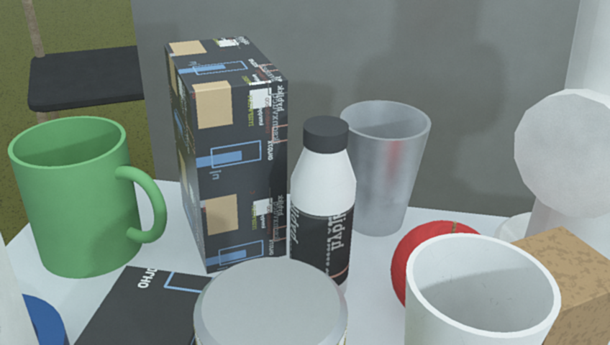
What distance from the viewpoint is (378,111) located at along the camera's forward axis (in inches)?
18.91

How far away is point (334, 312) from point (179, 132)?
0.771 feet

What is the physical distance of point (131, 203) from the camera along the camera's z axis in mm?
433

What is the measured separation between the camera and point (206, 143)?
0.374 meters

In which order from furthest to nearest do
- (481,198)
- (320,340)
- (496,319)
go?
(481,198) > (496,319) > (320,340)

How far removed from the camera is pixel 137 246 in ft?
1.484

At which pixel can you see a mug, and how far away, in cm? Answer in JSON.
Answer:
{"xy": [83, 196], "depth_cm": 39.1}

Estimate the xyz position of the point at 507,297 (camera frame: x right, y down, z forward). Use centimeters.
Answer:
(11.3, 7.0, 30.3)

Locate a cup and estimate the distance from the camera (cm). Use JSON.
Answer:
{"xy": [384, 162], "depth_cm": 42.9}

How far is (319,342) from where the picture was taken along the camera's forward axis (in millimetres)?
240

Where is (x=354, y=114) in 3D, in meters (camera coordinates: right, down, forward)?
(0.044, -0.050, 0.473)

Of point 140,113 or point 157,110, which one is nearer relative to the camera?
point 157,110

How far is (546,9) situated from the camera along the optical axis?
0.593 m

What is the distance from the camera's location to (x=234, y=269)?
279 millimetres

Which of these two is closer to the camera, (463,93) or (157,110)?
(463,93)

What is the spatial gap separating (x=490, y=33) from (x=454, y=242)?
39.2 centimetres

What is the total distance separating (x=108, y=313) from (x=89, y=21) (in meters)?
3.732

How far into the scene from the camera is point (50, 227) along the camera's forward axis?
0.401 metres

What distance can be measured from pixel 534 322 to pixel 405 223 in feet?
0.725
